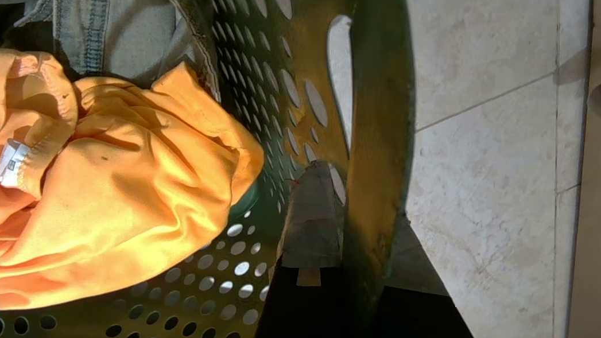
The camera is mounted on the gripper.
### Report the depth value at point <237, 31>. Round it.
19 cm

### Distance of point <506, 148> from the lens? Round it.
52 cm

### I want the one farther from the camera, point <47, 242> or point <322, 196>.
Point <47, 242>

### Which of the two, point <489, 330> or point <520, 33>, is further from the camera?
Point <489, 330>

